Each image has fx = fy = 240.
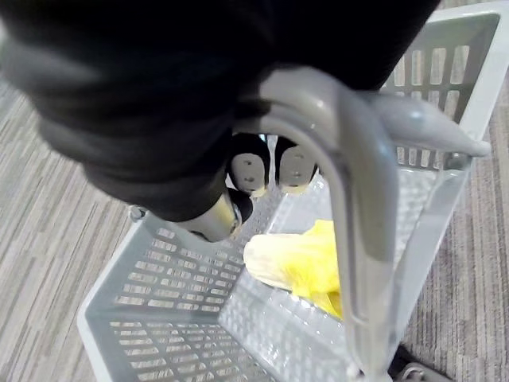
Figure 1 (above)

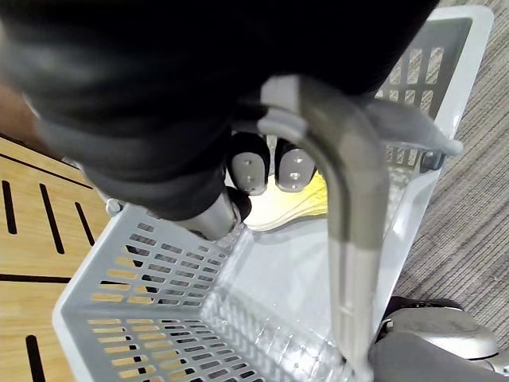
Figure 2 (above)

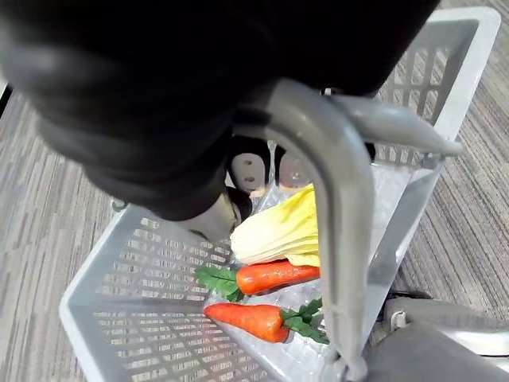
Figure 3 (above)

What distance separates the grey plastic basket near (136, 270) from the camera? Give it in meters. 0.306 m
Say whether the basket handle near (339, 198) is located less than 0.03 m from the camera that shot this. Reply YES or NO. NO
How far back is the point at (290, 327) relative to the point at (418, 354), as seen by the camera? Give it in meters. 0.126 m
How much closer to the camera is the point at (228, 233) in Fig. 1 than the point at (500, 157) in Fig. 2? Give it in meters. 0.415 m
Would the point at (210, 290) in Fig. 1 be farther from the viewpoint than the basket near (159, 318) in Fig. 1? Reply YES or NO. YES
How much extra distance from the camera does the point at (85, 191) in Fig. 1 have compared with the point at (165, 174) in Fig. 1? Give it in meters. 0.945 m
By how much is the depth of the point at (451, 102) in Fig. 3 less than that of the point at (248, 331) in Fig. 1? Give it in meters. 0.206 m
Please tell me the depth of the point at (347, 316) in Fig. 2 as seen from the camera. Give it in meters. 0.084 m
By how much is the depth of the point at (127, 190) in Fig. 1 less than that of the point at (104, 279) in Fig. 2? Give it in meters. 0.195 m
